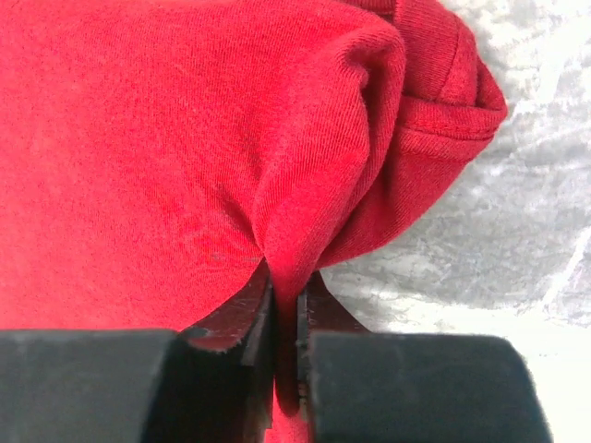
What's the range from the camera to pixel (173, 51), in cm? 12.0cm
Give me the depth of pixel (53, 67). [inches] 5.2in
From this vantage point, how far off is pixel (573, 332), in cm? 13.6cm
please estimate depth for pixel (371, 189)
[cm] 12.1cm
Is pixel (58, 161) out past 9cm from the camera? yep
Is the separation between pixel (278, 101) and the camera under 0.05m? nope
